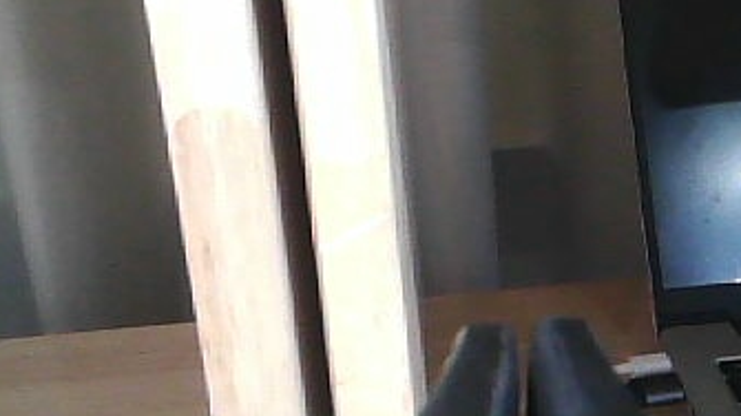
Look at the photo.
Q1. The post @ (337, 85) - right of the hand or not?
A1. no

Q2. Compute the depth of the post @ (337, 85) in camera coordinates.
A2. about 21.7 cm

